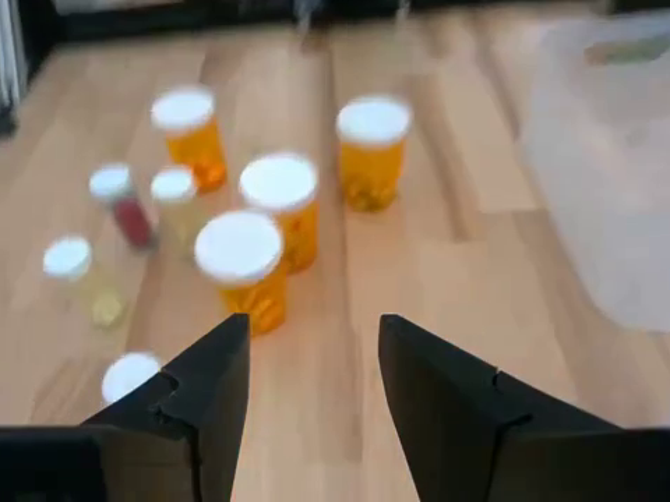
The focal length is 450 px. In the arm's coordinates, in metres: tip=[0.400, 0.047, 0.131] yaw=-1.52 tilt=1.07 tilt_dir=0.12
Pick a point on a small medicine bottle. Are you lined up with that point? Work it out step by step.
Small medicine bottle: pixel (67, 262)
Spot straight below the gripper: (333, 484)
Offset right in the image: about -0.135 m
Offset up in the image: about 0.099 m
Image right, in the arm's axes = (cos(yaw), sin(yaw)) = (cos(-1.52), sin(-1.52)) = (0.051, -0.999)
Image up, in the arm's axes = (-sin(yaw), cos(yaw)) = (0.999, 0.051)
Move = offset right * image right + offset up * image up = -0.135 * (0.051, -0.999) + 0.099 * (0.999, 0.051) = (0.092, 0.140) m
Target = tip + move = (0.400, 0.047) + (0.092, 0.140) = (0.492, 0.187) m
Length of the move = sqrt(0.092^2 + 0.140^2) = 0.168 m
Lined up (within 0.02 m)? 0.168 >= 0.02, so no
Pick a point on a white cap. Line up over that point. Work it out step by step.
White cap: pixel (239, 248)
Spot straight below the gripper: (333, 484)
Offset right in the image: about -0.039 m
Offset up in the image: about 0.095 m
Image right, in the arm's axes = (cos(yaw), sin(yaw)) = (cos(-1.52), sin(-1.52)) = (0.051, -0.999)
Image up, in the arm's axes = (-sin(yaw), cos(yaw)) = (0.999, 0.051)
Move = offset right * image right + offset up * image up = -0.039 * (0.051, -0.999) + 0.095 * (0.999, 0.051) = (0.093, 0.044) m
Target = tip + move = (0.400, 0.047) + (0.093, 0.044) = (0.493, 0.091) m
Length of the move = sqrt(0.093^2 + 0.044^2) = 0.103 m
Lined up already (within 0.02 m)? 0.103 >= 0.02, so no
